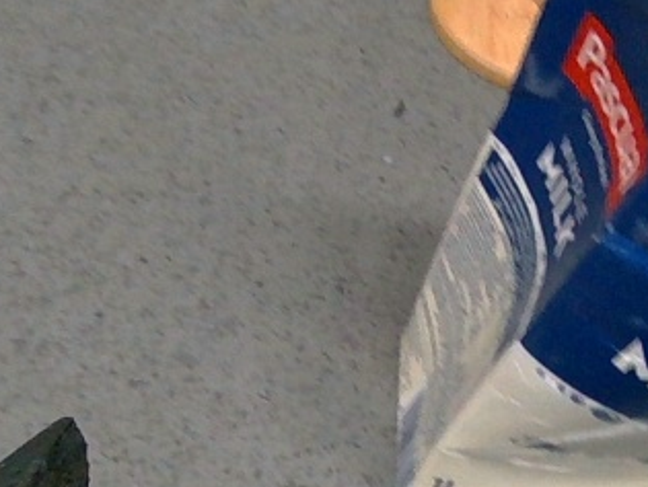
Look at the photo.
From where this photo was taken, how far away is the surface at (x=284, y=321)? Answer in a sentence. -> The surface at (x=284, y=321) sits 30.1 centimetres from the camera.
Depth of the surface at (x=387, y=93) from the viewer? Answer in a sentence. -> The surface at (x=387, y=93) sits 39.3 centimetres from the camera.
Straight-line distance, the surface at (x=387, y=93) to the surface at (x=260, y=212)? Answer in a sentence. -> The distance of the surface at (x=387, y=93) from the surface at (x=260, y=212) is about 10.0 centimetres.
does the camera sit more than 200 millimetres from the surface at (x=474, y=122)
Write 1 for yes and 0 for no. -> 1
